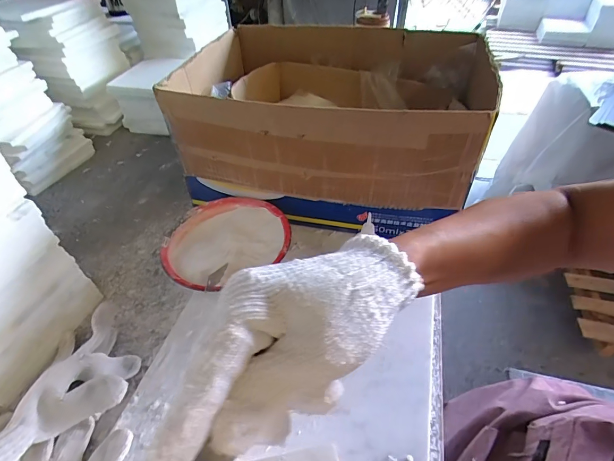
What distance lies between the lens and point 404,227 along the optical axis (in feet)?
1.642

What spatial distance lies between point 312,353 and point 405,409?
0.840ft

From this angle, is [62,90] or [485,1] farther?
[485,1]

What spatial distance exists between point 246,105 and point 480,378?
1154mm

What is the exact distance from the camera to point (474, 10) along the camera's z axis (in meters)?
1.919

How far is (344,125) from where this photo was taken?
0.405 metres

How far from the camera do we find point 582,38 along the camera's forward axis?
208.2cm

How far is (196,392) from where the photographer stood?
5.77 inches

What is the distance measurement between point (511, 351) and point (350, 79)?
3.562 feet

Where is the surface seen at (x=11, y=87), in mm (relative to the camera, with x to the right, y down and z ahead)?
(-517, -249, 627)

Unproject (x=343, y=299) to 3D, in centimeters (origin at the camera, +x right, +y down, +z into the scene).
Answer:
(1.7, 3.2, 16.8)

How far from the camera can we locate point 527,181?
52.71 inches

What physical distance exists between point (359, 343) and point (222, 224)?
1.270 ft

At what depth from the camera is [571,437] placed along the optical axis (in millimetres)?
317

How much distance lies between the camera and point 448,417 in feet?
1.501

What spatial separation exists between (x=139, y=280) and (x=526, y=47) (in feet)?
7.983

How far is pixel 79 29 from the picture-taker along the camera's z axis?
2.242 feet

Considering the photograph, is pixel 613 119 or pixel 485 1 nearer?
pixel 613 119

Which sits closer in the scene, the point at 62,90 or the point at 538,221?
the point at 538,221

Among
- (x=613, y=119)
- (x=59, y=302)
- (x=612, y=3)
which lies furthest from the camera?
(x=612, y=3)

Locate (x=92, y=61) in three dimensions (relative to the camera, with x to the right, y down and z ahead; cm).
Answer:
(-43.4, -34.2, 72.5)

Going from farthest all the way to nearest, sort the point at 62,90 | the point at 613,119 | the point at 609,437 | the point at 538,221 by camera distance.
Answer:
the point at 613,119 > the point at 62,90 > the point at 609,437 > the point at 538,221

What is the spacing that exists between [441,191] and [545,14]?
2.300 meters
